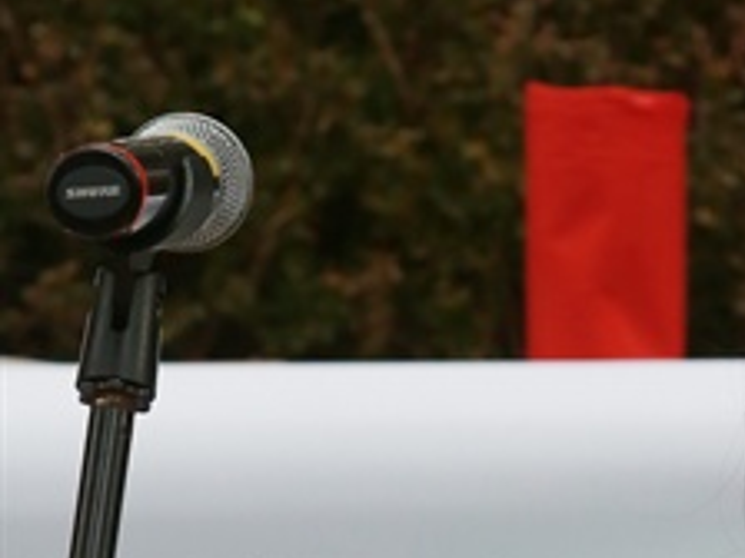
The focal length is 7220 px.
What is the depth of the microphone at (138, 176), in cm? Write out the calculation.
Edge pixels: (48, 185), (254, 185)
True span parallel to the image plane ≈ 11.8 cm
Apparent span = 254 - 48 = 206 px
Depth = focal length × true span / apparent span = 7220 × 11.8 / 206 = 413.6 cm
